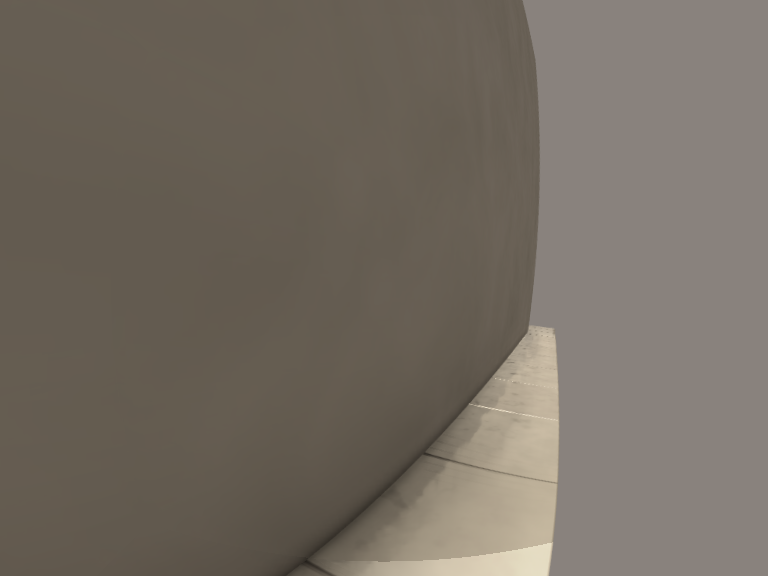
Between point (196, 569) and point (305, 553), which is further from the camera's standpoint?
point (305, 553)

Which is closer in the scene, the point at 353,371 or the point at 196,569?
the point at 196,569

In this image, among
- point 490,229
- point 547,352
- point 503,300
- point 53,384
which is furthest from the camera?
point 547,352

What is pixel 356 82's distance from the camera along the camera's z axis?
25.4cm

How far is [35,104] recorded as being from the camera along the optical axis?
0.07 metres

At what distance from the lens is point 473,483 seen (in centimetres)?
42.6

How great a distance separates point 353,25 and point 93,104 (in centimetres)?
22.6

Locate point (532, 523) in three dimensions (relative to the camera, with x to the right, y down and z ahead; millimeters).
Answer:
(178, 283, 325)

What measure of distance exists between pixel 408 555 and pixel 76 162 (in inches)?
15.53

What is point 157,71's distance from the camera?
115 millimetres

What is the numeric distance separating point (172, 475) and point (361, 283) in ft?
0.69

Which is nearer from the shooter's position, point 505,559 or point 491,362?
point 505,559

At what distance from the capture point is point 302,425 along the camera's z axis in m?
0.24

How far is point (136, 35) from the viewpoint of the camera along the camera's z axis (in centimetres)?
9.9

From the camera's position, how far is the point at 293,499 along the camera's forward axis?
0.776 ft

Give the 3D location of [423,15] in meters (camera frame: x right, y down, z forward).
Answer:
(0.051, -0.354, 0.354)

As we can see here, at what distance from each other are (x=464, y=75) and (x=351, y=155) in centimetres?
40.5

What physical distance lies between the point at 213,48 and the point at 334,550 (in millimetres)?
411

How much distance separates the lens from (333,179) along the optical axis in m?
0.25

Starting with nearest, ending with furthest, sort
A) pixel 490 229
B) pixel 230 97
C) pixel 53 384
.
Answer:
pixel 53 384 → pixel 230 97 → pixel 490 229

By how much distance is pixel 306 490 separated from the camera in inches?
9.89

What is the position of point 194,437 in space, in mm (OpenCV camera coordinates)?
(-103, 81, 158)

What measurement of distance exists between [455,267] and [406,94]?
28.7 centimetres
